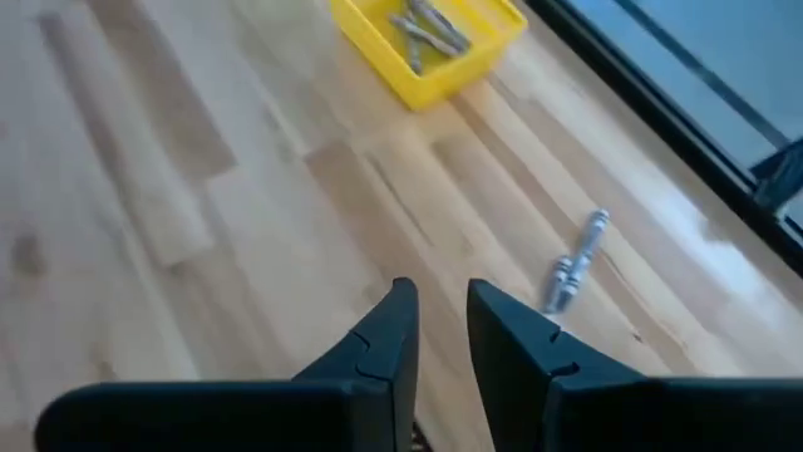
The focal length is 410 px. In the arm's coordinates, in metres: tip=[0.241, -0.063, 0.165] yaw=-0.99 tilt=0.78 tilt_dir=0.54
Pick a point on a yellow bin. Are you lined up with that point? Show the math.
Yellow bin: pixel (489, 19)
Spot straight below the gripper: (415, 364)
Offset right in the picture ≈ 0.062 m
Offset up in the picture ≈ 0.275 m
Picture right, in the arm's axes = (cos(yaw), sin(yaw)) = (cos(-0.99), sin(-0.99)) = (0.549, -0.836)
Picture up, in the arm's axes = (-sin(yaw), cos(yaw)) = (0.836, 0.549)
Move = offset right × picture right + offset up × picture up = 0.062 × (0.549, -0.836) + 0.275 × (0.836, 0.549) = (0.264, 0.099) m
Goal = tip + move = (0.241, -0.063) + (0.264, 0.099) = (0.505, 0.036) m
Distance to move = √(0.264² + 0.099²) = 0.282 m
Lined up (within 0.02 m)? 0.282 ≥ 0.02, so no
